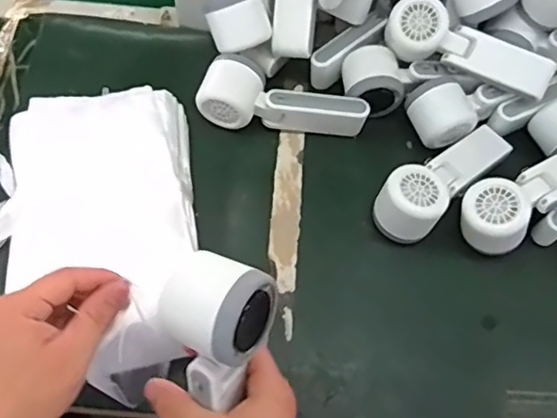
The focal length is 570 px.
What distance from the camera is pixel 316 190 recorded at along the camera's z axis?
1.869 feet

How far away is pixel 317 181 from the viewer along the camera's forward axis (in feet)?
1.88

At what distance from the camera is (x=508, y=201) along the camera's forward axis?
0.50 meters

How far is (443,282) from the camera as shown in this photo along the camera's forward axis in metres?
0.53

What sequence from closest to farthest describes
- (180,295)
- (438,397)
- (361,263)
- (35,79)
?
(180,295) < (438,397) < (361,263) < (35,79)

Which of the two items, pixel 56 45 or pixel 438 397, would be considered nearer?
pixel 438 397

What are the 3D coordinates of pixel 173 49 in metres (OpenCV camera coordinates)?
(-0.114, -0.173, 0.620)

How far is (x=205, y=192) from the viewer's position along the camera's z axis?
1.829 ft

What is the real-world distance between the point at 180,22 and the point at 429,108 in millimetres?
291

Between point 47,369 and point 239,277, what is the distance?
12.8 centimetres

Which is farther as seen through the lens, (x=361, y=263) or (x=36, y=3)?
(x=36, y=3)

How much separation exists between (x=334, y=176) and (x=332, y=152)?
1.10 inches

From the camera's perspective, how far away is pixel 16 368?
1.080 ft

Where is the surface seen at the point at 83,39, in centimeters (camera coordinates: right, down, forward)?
(-21.1, -18.4, 61.6)

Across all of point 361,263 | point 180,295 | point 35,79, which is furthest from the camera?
point 35,79

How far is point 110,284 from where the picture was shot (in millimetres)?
367

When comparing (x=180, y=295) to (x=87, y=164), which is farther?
(x=87, y=164)

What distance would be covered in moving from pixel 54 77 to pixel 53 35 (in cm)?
5.0

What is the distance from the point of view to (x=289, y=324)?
50.1 centimetres

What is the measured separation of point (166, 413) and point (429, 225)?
0.28 m

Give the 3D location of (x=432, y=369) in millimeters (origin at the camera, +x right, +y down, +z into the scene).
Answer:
(133, 139, 493)

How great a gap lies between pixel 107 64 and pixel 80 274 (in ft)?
1.07

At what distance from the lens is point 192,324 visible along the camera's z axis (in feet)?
1.06
